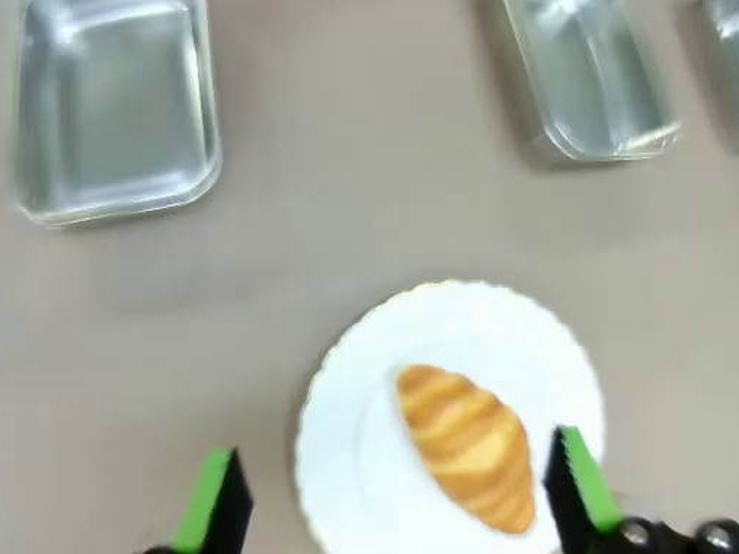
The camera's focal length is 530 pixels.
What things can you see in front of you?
Plate, bread roll, metal trays, gripper fingers.
How far is the point at column 447, row 362 from me, looking through this camera? (in mm)
350 millimetres
Of the point at column 108, row 74 and the point at column 581, row 490, which one is farther from the camera?
the point at column 108, row 74
Between the point at column 642, row 5 and the white plate at column 355, row 509, how far is it? (in mm)
548 millimetres
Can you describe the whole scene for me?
I'm looking down at a plain greyish-beige surface with a white plate holding a golden-brown, ridged piece of bread. Shiny metal trays sit along the top of the view, one of them cut off at the right edge. My black and green gripper fingers reach in from the bottom.
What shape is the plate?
The plate is round with a scalloped edge.
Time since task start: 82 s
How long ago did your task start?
My task started 82 seconds ago.
The point at column 304, row 51 and the point at column 642, row 5: how much farther off is the second one? (in mm)
94 millimetres
